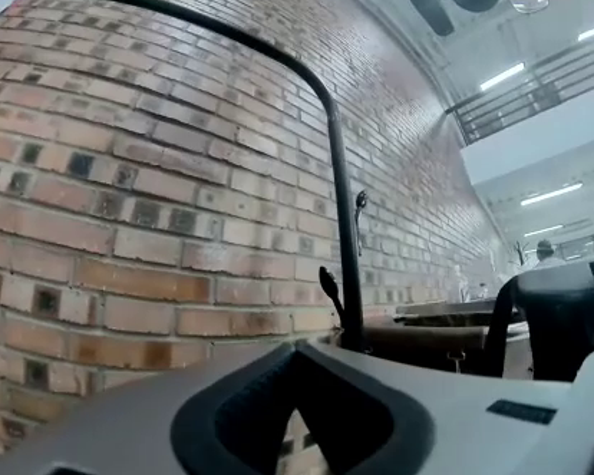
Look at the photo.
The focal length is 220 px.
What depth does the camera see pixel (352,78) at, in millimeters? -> about 1000 mm
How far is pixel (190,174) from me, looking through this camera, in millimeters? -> about 413 mm
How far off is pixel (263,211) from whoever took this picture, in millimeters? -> about 499 mm
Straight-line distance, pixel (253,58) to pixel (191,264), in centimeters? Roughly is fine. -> about 69 cm
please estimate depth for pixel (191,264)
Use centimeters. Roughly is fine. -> about 38 cm
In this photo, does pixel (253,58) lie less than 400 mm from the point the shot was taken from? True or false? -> false
